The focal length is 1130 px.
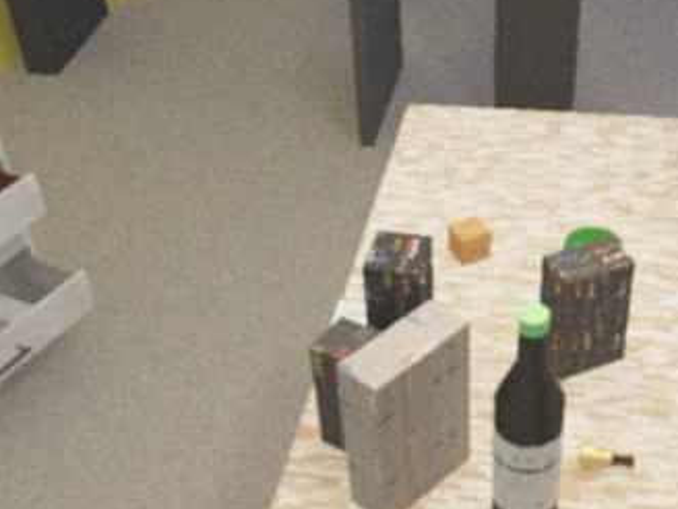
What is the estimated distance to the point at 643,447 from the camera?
1334 mm

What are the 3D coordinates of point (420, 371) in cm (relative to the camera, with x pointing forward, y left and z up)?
(118.4, -8.7, -12.4)

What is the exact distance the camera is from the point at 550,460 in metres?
1.170

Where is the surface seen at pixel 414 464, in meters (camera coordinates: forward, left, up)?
(1.255, -0.086, -0.237)

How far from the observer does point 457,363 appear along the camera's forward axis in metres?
1.231

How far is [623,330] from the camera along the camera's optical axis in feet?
4.679

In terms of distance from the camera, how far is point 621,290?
1.383 m

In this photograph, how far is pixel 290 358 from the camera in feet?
8.657

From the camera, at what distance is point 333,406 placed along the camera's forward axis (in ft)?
4.358

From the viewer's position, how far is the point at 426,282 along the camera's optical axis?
1.341 m

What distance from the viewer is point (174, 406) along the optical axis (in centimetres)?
254.2
